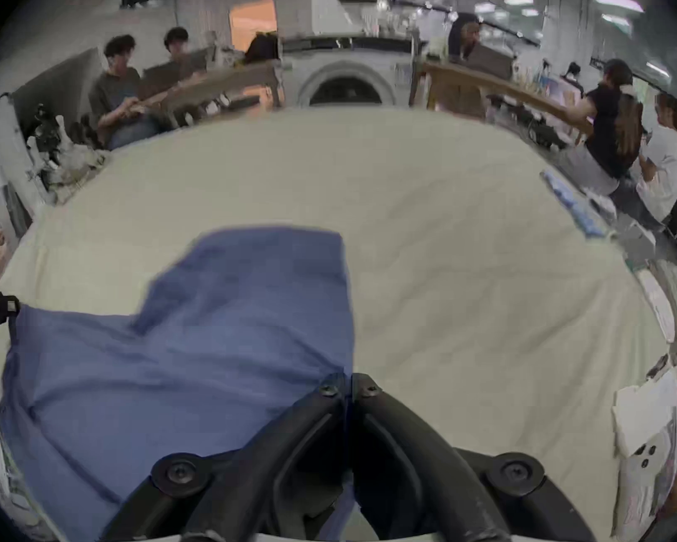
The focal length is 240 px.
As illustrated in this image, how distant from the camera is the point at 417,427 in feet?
0.21

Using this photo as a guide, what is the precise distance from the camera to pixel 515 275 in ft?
0.68

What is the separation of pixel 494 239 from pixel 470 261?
63 mm

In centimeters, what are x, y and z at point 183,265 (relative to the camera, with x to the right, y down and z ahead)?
(-14.8, -0.6, 19.8)

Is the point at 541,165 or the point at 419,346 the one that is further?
the point at 541,165

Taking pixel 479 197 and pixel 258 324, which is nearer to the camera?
pixel 258 324

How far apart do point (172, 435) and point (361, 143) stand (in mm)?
491

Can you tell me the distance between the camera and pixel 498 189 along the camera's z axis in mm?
320

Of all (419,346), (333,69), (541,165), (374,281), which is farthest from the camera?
(333,69)

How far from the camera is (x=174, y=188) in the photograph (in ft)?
1.13

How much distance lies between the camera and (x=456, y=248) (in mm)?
231

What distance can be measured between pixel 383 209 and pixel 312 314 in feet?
0.55

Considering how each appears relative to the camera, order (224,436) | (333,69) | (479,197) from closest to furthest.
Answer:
(224,436) → (479,197) → (333,69)

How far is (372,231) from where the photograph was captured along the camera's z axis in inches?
9.77

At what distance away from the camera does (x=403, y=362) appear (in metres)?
0.16

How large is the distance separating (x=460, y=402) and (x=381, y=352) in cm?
7.0

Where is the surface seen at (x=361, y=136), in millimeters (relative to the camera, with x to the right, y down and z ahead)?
(46, -283, 446)

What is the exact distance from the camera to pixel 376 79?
2.685ft

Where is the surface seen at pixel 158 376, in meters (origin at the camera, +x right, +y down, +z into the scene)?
(-0.134, 0.077, 0.131)

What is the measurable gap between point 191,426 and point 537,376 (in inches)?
10.39

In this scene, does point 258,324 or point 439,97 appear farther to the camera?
point 439,97

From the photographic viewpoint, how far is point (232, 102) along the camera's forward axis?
146.1cm

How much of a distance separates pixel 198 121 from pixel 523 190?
1.98 m
